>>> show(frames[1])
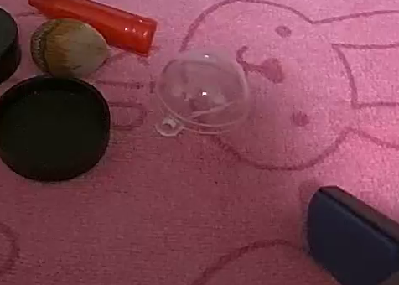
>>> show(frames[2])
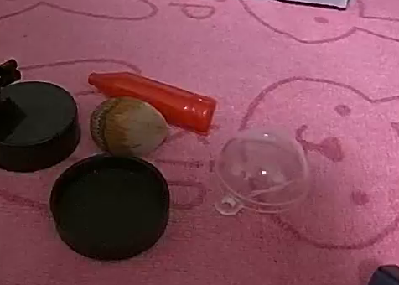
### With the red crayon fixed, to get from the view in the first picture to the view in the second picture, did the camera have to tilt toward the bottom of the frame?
No

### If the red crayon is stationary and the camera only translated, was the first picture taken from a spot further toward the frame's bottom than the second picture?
Yes

